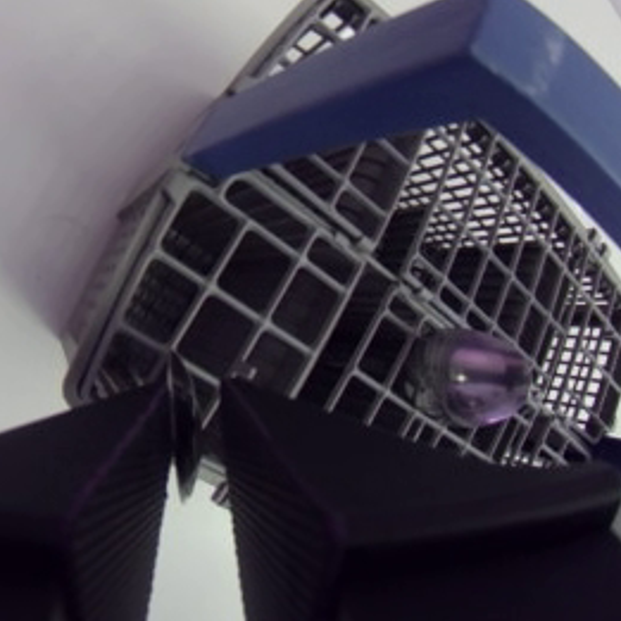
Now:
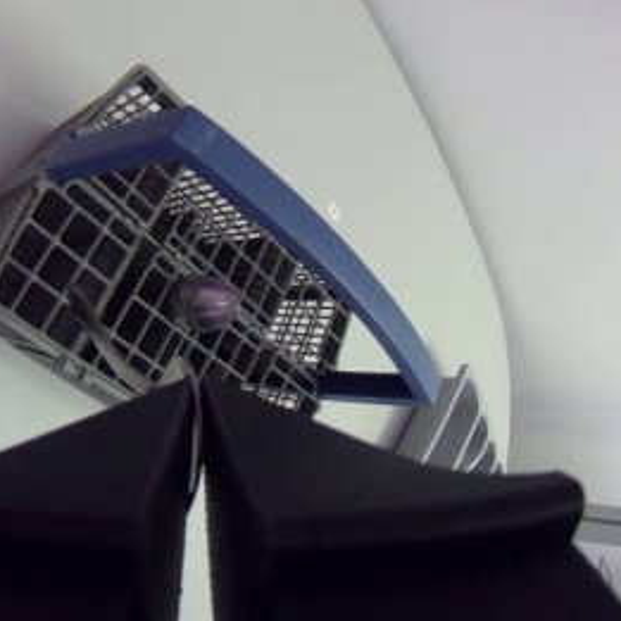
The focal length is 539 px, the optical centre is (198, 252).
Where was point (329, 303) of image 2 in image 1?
[608, 328]
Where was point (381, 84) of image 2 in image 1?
[603, 35]
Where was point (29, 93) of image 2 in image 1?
[177, 57]
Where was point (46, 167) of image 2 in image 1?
[186, 153]
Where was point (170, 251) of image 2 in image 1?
[411, 286]
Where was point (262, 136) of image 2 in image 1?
hidden
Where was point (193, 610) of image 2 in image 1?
out of view
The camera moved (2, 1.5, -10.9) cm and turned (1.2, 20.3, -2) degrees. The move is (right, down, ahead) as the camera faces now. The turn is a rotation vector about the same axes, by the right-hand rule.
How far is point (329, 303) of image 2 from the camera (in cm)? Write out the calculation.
Same point in image 1: (608, 328)
Lens distortion: too large to triangulate
Depth by eye ≈ 35.5 cm
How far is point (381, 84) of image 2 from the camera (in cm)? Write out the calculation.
Same point in image 1: (603, 35)
Lens distortion: too large to triangulate
Depth by eye ≈ 63.1 cm
